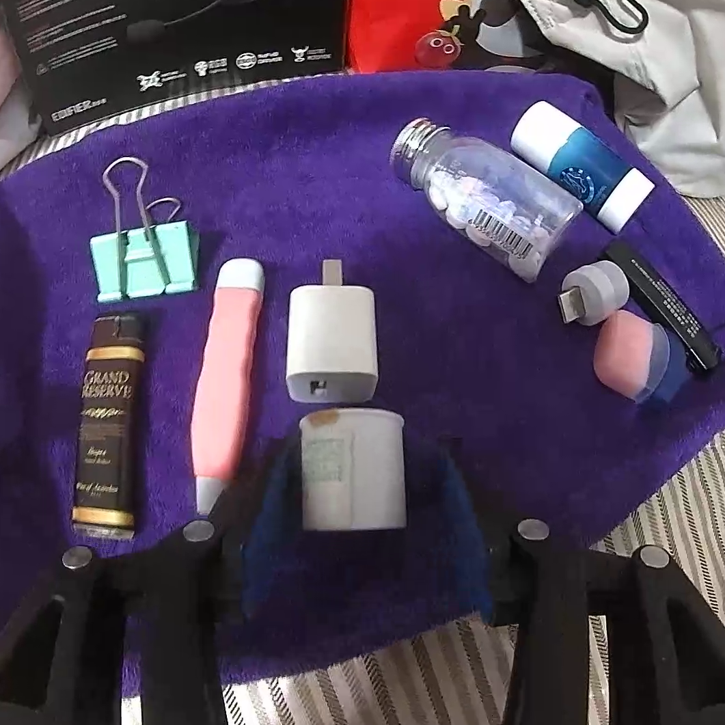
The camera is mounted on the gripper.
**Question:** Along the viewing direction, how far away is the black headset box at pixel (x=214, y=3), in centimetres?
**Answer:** 17.1

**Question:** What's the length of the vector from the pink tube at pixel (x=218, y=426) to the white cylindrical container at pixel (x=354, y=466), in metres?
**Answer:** 0.045

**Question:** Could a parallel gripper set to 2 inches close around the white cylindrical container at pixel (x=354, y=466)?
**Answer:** yes

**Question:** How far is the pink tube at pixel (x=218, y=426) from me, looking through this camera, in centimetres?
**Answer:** 11.9

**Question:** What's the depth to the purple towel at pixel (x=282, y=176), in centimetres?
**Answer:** 18.2

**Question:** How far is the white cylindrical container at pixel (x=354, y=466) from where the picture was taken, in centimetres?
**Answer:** 10.2

